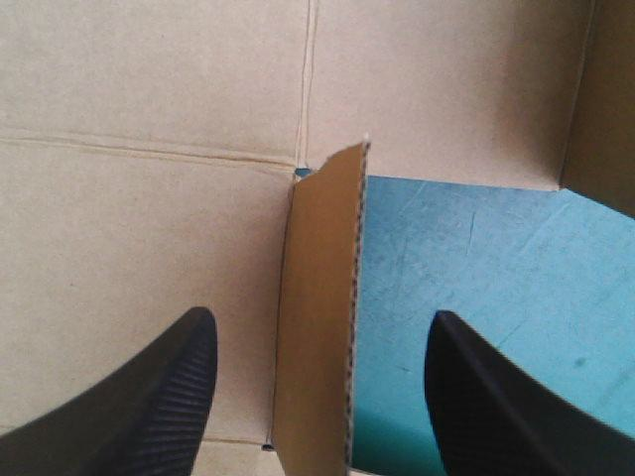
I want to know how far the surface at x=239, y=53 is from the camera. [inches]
~6.9 in.
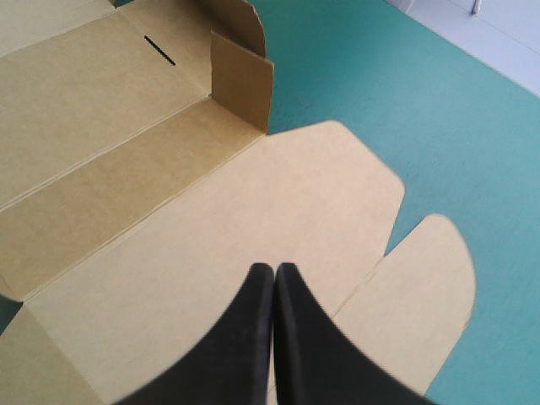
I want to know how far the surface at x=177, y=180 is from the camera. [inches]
~16.9 in.
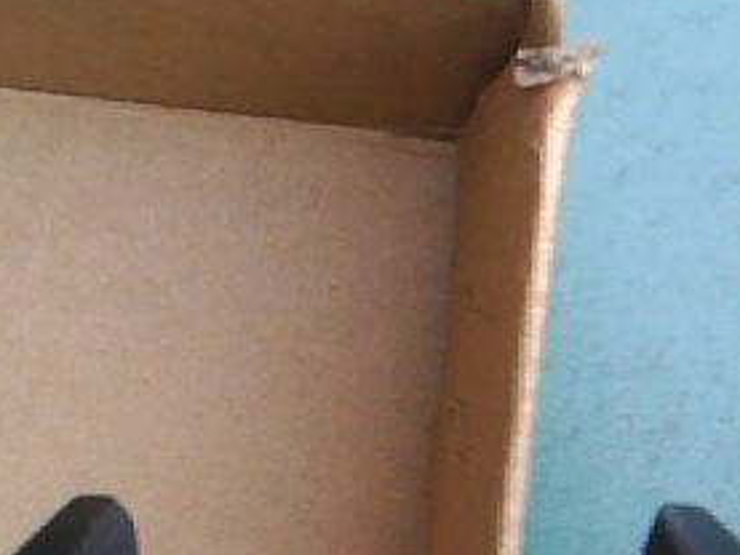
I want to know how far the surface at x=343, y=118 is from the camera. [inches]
~10.9 in.
